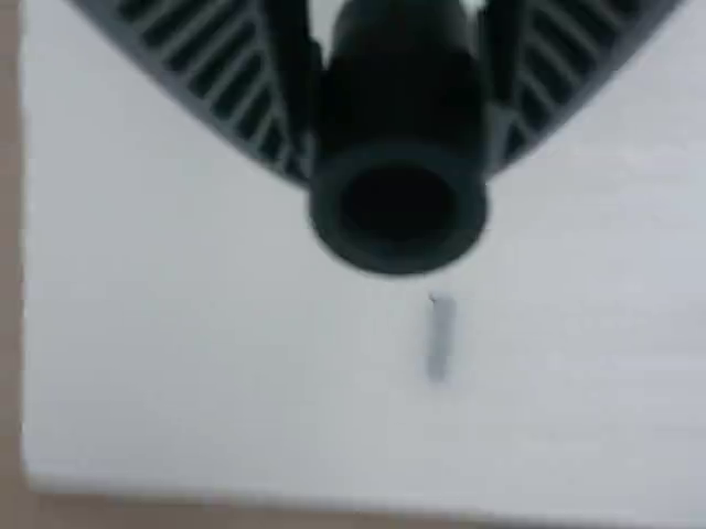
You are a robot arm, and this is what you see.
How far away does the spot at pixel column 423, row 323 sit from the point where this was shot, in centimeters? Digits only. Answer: 28.1
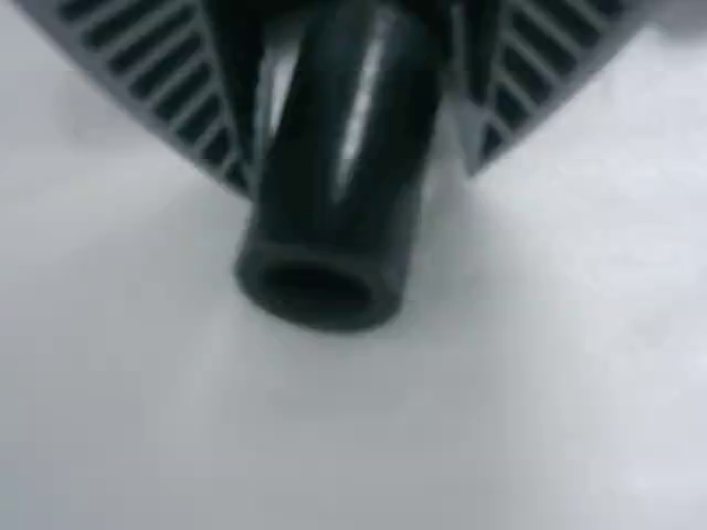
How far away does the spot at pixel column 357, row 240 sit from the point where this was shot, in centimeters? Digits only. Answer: 10.0
